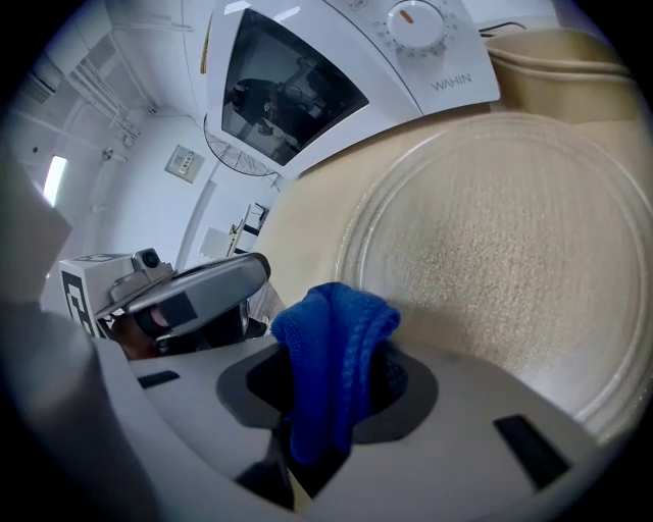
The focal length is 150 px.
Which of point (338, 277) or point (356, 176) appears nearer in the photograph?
point (338, 277)

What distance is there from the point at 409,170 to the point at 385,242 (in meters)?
0.073

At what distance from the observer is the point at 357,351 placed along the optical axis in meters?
0.075

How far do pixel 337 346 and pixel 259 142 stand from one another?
370 millimetres

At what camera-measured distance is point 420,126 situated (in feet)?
0.424

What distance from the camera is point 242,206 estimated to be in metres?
2.347

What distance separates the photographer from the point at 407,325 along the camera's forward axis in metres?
0.088

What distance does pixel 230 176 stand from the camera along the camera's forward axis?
84.74 inches

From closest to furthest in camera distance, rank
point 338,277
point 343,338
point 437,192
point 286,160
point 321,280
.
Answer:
point 343,338 < point 437,192 < point 338,277 < point 321,280 < point 286,160

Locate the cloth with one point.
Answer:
[332,357]

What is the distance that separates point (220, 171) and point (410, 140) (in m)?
2.996

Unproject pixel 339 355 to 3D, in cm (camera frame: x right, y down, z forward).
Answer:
(0.5, 5.4, 7.6)

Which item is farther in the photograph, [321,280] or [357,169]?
[357,169]

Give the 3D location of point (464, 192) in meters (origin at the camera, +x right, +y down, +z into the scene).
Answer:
(0.095, -0.046, 0.083)

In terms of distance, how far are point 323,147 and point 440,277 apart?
0.252 m

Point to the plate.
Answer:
(510, 235)

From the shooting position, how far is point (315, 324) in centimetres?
8.1

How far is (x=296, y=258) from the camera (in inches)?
9.19

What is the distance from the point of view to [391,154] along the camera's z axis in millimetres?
153
